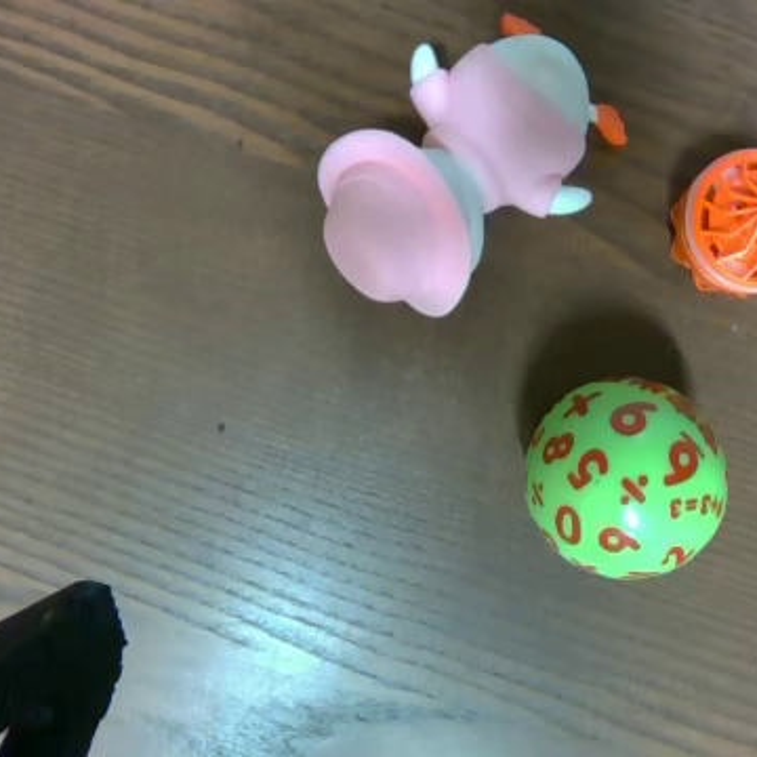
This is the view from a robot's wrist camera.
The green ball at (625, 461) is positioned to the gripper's right.
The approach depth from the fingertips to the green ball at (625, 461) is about 10.0cm.
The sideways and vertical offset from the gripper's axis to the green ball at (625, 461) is 5.8cm to the right and 3.8cm down.
